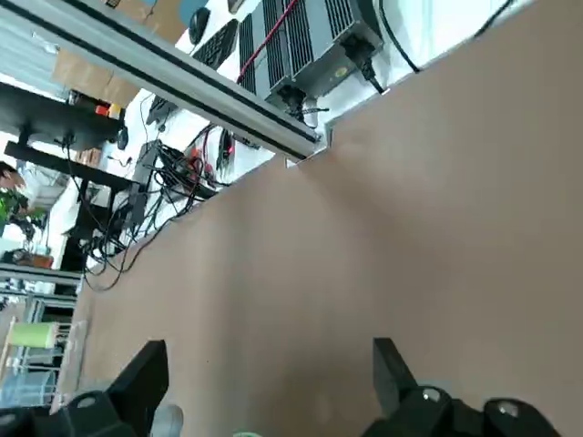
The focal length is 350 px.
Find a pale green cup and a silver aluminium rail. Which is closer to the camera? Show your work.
Pale green cup: pixel (33, 335), depth ≈ 99.5 cm
Silver aluminium rail: pixel (173, 78), depth ≈ 33.7 cm
Depths: 33.7 < 99.5
Closer: silver aluminium rail
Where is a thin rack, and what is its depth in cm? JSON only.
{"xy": [63, 363], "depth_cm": 108.9}
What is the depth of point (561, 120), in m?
0.279
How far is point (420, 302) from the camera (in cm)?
32.5
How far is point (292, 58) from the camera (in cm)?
48.1
